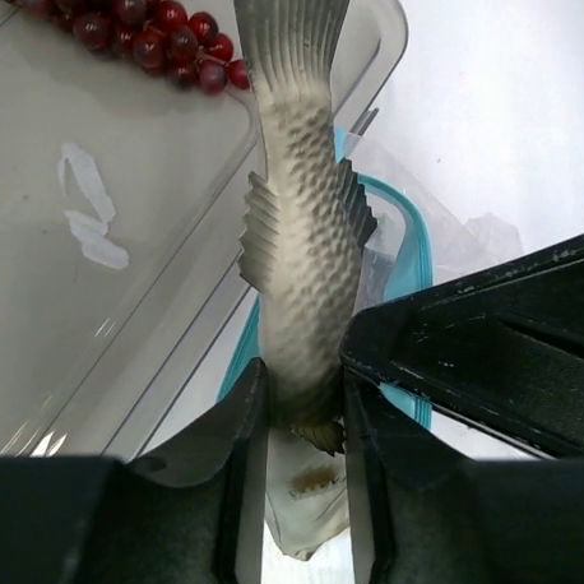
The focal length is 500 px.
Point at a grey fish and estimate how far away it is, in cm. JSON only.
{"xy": [309, 217], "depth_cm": 12.4}
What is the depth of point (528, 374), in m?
0.10
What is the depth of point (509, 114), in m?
0.41
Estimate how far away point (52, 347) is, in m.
0.29
